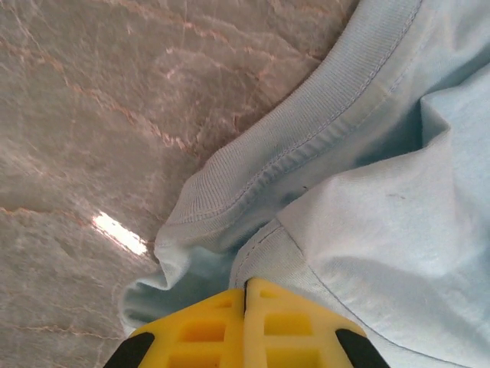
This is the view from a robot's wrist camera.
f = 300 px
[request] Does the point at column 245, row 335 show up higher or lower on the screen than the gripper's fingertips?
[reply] Lower.
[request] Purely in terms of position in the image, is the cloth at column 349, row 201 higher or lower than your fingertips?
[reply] Higher.
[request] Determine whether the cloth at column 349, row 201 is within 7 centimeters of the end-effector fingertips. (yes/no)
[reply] Yes.
